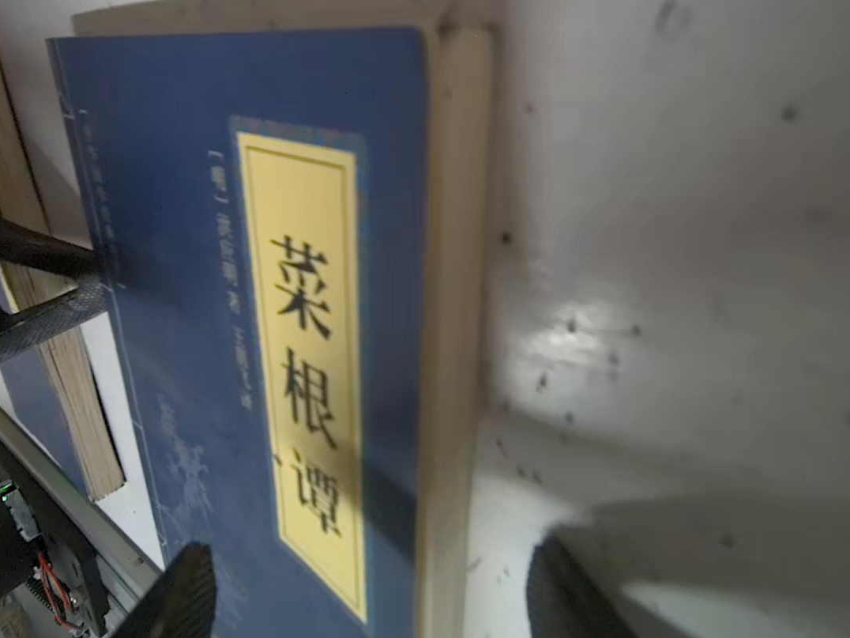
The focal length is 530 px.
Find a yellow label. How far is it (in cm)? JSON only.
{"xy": [300, 178], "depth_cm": 8.6}
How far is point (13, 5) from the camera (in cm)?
17.2
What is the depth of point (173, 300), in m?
0.134
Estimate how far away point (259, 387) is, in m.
0.116
